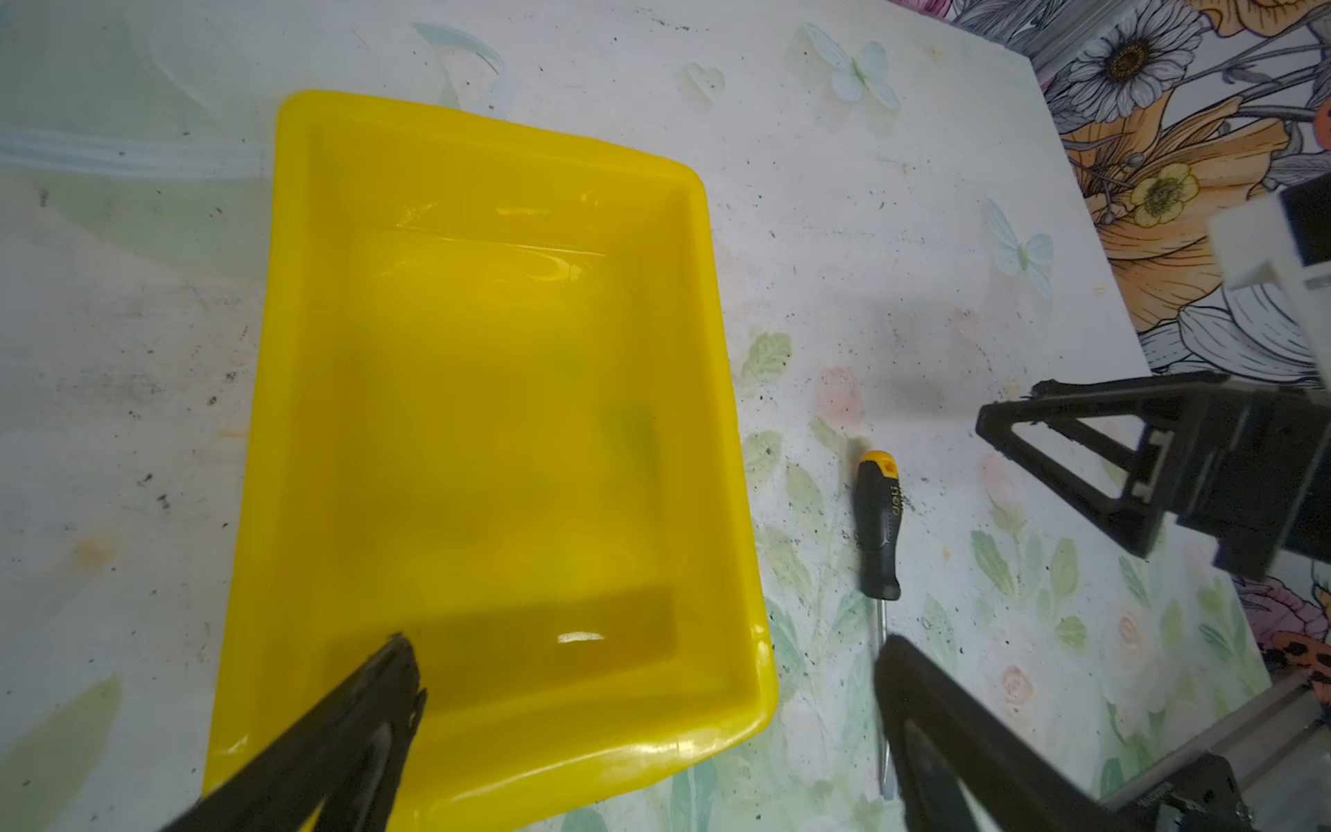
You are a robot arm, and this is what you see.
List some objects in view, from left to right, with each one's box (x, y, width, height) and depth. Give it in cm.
yellow plastic tray: [205, 92, 572, 738], 24.0 cm
black screwdriver: [853, 451, 50, 348], 29.3 cm

